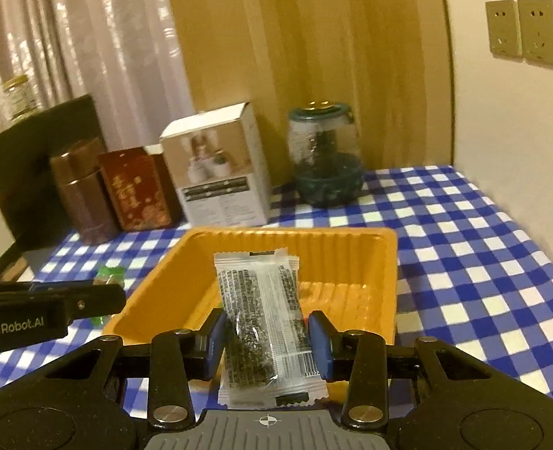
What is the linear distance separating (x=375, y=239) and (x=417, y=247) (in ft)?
0.354

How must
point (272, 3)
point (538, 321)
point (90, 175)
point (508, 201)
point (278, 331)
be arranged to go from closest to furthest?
point (278, 331) → point (538, 321) → point (508, 201) → point (272, 3) → point (90, 175)

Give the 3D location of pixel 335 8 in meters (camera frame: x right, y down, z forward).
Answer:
(0.107, -0.384, 0.495)

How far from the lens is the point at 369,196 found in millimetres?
575

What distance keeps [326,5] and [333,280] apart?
466mm

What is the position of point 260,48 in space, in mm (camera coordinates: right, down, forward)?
(-26, -315, 535)

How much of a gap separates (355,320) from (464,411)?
0.997ft

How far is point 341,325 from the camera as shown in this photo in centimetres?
33.9

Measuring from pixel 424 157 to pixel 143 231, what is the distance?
58.4 cm

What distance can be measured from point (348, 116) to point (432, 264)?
0.256m

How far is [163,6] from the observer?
116.3 cm

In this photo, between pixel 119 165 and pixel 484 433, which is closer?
pixel 484 433

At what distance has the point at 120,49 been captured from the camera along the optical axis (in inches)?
49.16

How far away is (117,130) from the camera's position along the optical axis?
1463 millimetres

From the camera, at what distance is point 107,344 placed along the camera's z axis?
0.083m

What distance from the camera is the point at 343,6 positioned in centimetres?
49.3

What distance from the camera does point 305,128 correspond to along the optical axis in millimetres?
497

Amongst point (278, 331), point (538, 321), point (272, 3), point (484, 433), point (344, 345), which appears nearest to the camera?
point (484, 433)

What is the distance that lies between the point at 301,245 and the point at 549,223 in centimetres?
35.2

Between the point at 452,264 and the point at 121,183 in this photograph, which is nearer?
the point at 452,264

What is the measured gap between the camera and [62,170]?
20.72 inches

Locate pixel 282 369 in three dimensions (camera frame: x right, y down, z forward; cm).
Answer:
(0.3, 5.9, 12.8)

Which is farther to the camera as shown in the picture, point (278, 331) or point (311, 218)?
point (311, 218)
